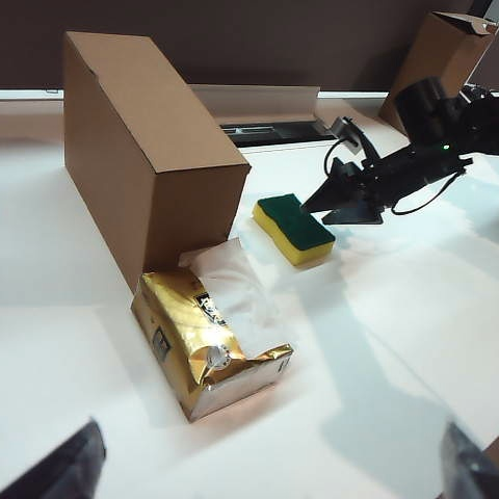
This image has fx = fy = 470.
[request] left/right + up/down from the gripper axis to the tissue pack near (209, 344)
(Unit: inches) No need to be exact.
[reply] It's 3 in to the left and 8 in down in the gripper's frame.
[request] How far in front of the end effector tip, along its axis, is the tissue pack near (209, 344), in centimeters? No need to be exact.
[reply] Approximately 26 cm.
